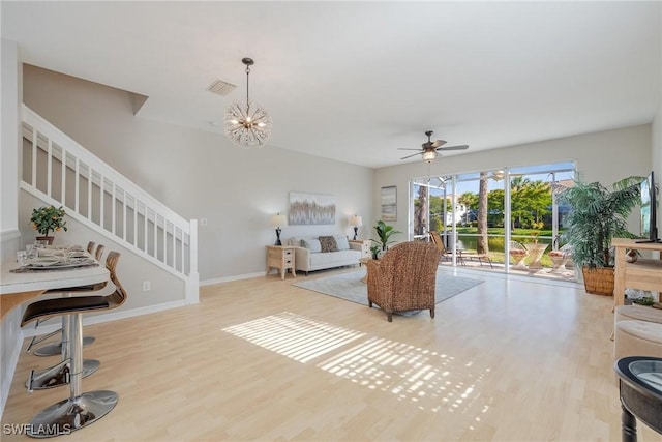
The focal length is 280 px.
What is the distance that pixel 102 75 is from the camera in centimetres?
311

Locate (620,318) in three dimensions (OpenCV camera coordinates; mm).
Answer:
(2326, 782, 2256)

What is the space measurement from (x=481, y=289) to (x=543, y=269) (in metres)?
2.52

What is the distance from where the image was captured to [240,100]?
12.4 ft

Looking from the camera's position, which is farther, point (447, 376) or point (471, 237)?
point (471, 237)

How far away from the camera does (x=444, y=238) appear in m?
7.16

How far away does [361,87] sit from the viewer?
11.0 feet

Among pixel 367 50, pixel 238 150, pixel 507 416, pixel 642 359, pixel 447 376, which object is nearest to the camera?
pixel 642 359

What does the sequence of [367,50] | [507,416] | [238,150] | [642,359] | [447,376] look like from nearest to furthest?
[642,359]
[507,416]
[447,376]
[367,50]
[238,150]

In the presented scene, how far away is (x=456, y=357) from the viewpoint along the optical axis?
8.02 feet

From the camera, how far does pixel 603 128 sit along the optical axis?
486 cm

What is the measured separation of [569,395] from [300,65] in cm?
352

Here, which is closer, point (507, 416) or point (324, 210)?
point (507, 416)

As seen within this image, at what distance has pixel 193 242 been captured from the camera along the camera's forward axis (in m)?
4.04

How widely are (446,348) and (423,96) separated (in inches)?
117

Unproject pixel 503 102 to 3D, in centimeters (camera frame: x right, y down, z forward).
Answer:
(233, -159, 379)

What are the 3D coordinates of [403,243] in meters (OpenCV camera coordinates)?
(0.85, 0.26, 3.25)

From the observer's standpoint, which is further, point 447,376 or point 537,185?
point 537,185

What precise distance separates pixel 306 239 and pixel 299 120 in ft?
8.92

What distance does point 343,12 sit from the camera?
214 centimetres

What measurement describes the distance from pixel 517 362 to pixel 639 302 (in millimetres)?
1827

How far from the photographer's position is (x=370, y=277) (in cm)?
380

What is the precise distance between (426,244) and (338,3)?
2.48 metres
